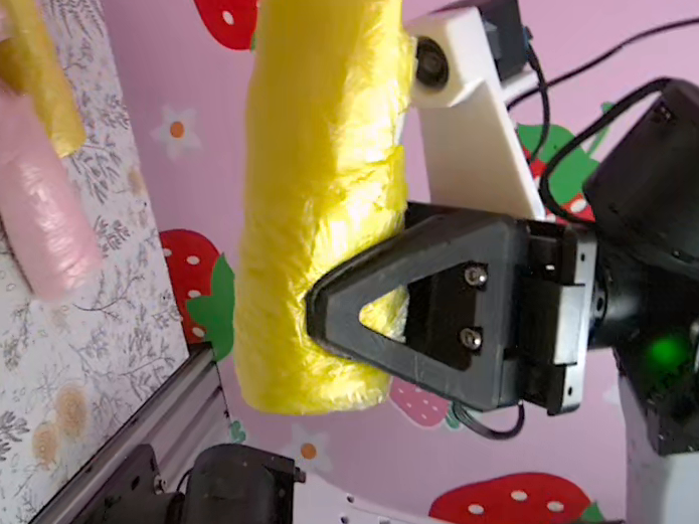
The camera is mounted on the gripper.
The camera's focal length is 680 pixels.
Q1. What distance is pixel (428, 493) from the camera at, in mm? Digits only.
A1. 822

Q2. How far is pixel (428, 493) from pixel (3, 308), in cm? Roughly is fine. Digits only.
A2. 54

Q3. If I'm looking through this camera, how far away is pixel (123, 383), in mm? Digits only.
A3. 572

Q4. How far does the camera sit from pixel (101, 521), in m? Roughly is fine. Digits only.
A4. 0.48

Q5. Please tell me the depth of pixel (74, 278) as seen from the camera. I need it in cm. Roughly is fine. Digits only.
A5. 46

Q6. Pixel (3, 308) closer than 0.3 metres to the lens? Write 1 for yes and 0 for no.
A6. 0

